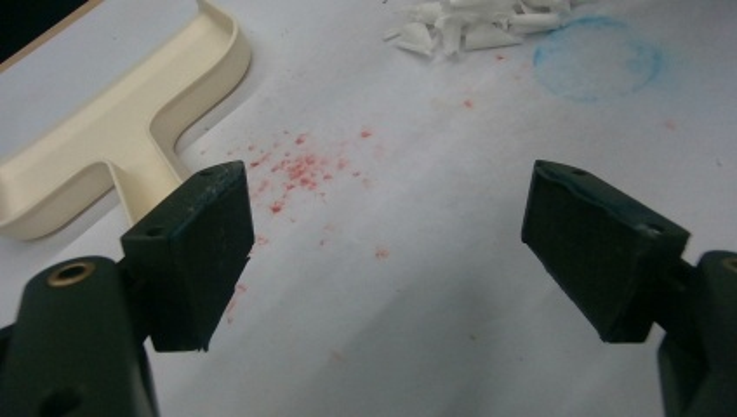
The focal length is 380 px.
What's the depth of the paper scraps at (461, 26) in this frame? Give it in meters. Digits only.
0.18
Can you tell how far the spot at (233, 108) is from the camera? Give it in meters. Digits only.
0.20
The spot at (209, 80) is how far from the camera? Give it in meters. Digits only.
0.20
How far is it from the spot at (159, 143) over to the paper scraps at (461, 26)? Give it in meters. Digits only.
0.15
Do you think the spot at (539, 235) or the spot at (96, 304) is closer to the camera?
spot at (96, 304)
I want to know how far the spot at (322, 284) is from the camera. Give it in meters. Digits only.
0.14
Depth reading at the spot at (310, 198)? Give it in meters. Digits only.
0.16
